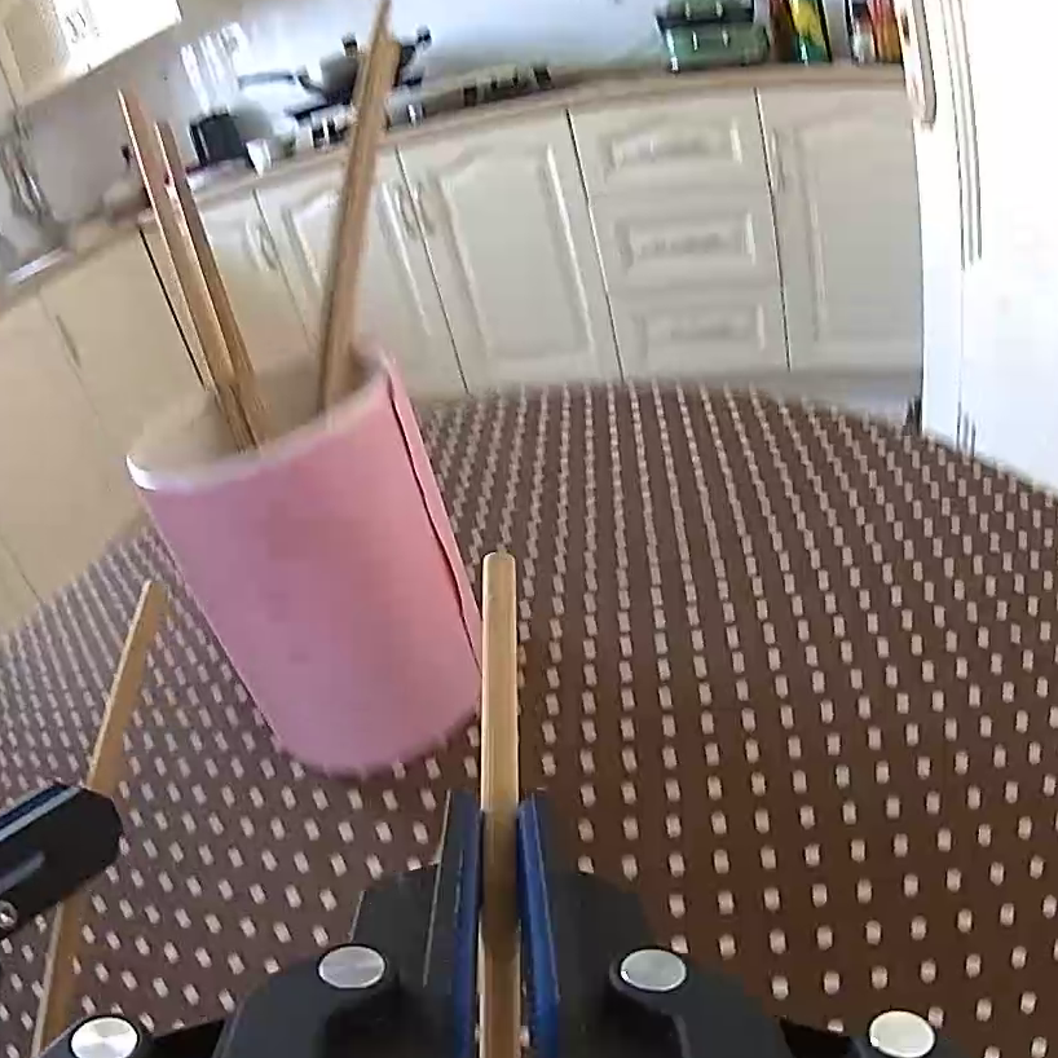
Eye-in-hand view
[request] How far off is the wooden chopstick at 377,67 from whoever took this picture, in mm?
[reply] Approximately 211 millimetres.
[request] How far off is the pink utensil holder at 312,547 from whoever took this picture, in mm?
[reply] Approximately 197 millimetres.
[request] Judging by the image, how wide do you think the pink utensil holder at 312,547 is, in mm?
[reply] Approximately 74 millimetres.
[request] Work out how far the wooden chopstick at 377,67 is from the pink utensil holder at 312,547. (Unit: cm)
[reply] Approximately 16.1 centimetres.
